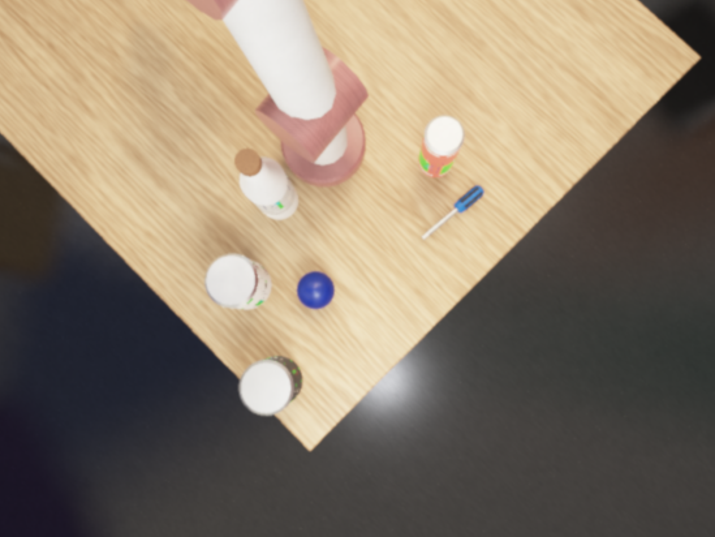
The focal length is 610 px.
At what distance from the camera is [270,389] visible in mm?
814

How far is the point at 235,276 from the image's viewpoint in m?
0.83

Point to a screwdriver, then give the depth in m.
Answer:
[459,207], 0.919 m

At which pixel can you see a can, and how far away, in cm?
[270,385], 81.4 cm

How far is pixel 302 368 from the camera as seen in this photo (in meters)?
0.92

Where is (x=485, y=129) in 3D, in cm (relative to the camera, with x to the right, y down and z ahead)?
(19.5, -21.1, 94.7)

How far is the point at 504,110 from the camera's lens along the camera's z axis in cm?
94.8

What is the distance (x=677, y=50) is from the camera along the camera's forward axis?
947 mm

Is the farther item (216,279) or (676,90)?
(676,90)

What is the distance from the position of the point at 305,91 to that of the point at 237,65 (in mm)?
355

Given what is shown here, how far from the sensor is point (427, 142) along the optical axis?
0.81m

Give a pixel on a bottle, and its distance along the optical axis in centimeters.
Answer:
(266, 184), 77.7 centimeters

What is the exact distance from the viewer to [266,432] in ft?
5.91

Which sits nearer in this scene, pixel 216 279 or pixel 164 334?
pixel 216 279

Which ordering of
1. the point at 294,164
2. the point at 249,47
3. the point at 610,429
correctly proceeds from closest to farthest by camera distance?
1. the point at 249,47
2. the point at 294,164
3. the point at 610,429

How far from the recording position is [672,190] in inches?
71.77

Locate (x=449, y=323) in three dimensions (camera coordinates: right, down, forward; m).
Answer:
(0.272, 0.164, 1.811)

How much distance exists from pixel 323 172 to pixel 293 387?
31.8 centimetres

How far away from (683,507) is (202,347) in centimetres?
146.5

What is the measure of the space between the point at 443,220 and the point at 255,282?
0.30m
